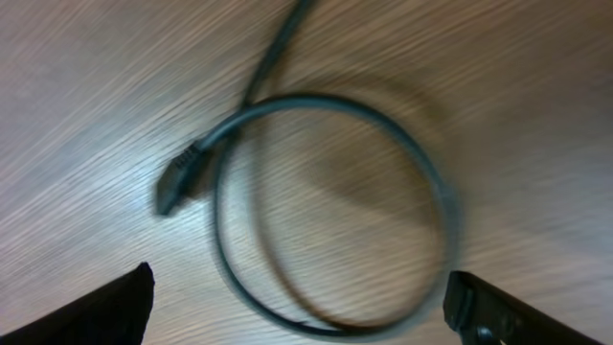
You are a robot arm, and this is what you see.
Compute the x-y correction (gripper frame, no approach) needed to point the gripper at the small plug. (Unit: cm) Answer in a sentence. The move is 6.3 centimeters to the left and 0.3 centimeters up.
How far ahead, along the approach direction, is the small plug from the gripper fingers in cm? Tell me briefly. 6.7 centimeters from the fingertips.
